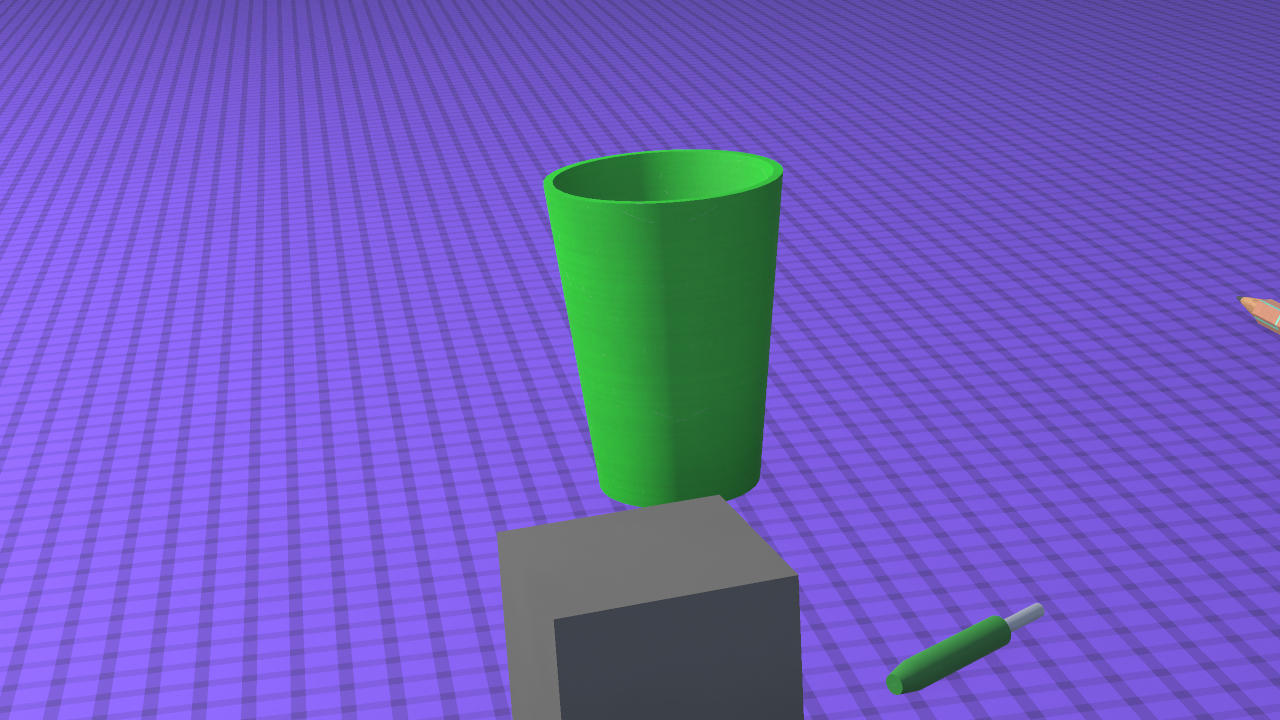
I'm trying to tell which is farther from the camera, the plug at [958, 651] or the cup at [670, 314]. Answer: cup
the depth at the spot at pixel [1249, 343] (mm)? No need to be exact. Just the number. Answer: 784
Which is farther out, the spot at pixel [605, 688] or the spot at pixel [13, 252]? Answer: spot at pixel [13, 252]
